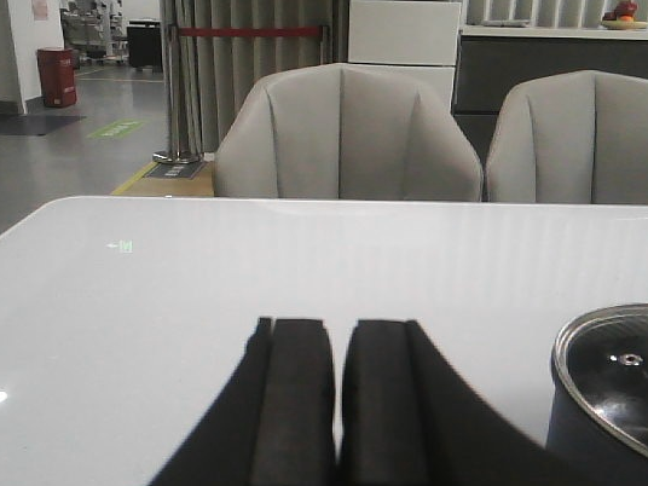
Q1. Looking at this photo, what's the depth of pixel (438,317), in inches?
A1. 21.7 inches

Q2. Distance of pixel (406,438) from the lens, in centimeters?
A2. 8.5 centimeters

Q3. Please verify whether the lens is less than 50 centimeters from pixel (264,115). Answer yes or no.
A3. no

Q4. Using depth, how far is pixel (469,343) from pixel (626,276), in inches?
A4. 9.9 inches

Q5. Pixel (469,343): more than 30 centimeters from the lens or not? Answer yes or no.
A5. yes

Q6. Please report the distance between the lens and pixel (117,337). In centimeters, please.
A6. 51.1 centimeters

